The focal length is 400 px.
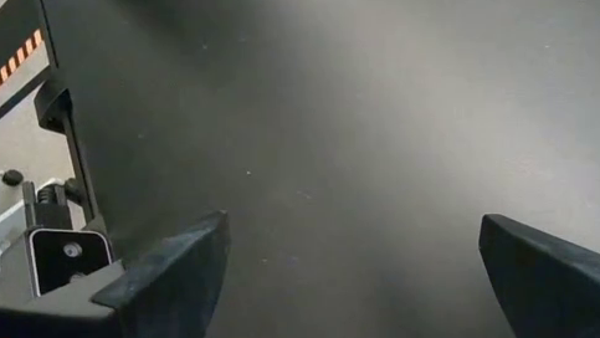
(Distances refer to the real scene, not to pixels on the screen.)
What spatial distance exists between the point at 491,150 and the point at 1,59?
254.0 centimetres

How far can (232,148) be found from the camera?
0.23m

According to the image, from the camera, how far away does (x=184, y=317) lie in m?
0.08

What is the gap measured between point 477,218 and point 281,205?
94 millimetres

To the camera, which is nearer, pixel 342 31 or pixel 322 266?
pixel 322 266

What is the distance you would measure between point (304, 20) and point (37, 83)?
6.725 feet

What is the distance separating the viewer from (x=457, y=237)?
0.551ft

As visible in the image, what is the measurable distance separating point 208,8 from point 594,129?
0.23m

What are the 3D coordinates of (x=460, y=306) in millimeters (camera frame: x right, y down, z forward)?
(65, 56, 161)

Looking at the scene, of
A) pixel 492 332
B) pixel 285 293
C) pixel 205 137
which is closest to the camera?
pixel 492 332

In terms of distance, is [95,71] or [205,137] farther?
[95,71]

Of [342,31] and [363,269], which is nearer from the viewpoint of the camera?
[363,269]

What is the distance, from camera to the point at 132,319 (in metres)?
0.06

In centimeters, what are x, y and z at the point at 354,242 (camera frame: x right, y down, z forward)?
(2.6, 3.4, 18.7)

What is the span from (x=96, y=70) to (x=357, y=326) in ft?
0.86

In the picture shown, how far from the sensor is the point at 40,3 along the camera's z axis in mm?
368

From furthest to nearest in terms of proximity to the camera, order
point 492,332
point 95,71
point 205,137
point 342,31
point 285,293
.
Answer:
point 95,71
point 205,137
point 342,31
point 285,293
point 492,332

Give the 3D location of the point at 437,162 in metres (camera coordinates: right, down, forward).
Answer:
(0.063, -0.003, 0.179)

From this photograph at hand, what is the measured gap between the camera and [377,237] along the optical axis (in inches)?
7.20

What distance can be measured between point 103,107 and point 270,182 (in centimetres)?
15.4

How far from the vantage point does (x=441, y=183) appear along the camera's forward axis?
6.93 inches

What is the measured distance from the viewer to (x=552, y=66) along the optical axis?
6.56 inches

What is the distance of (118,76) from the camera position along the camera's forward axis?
11.51 inches
